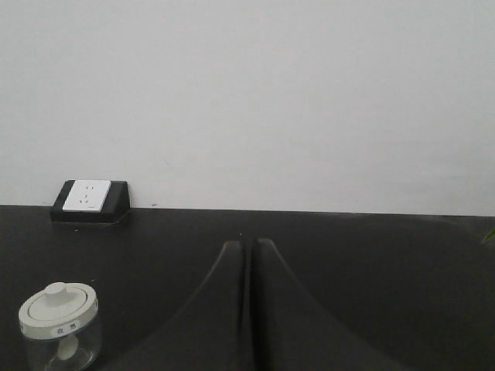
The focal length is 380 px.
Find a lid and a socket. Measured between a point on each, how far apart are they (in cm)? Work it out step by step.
Lid: pixel (60, 309), depth ≈ 42.0 cm
Socket: pixel (87, 196), depth ≈ 86.3 cm
Difference in the image plane ≈ 18.6 cm
Depth difference = 86.3 - 42.0 = 44.3 cm
Total distance = √(difference in the image plane² + depth difference²) = √(18.6² + 44.3²) = 48.0 cm
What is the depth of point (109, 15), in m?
0.78
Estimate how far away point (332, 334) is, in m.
0.07
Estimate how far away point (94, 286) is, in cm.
60.7
